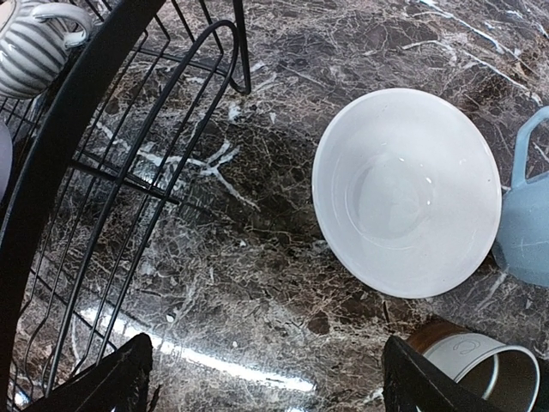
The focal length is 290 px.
Q: The point at [334, 196] vs the point at [378, 314], which is nearer the lens?
A: The point at [334, 196].
Q: camera to the point at [222, 306] distance pls
Answer in inches. Round it. Write numbers in words.
A: Eight inches.
Q: Which sits further from the lens, the point at [426, 166] or the point at [79, 103]?
A: The point at [426, 166].
